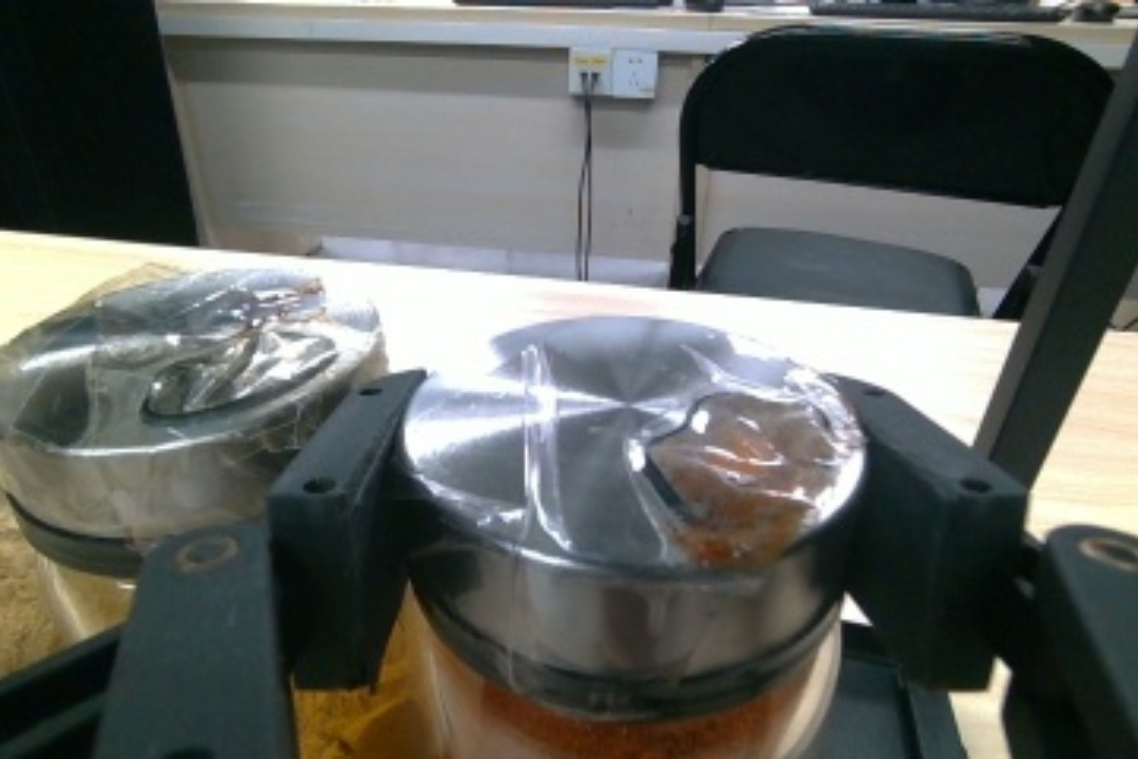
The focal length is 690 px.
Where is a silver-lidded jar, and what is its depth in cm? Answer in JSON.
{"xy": [633, 460], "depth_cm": 7.7}
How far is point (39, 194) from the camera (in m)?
1.293
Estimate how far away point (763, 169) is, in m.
0.861
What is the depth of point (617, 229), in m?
1.567
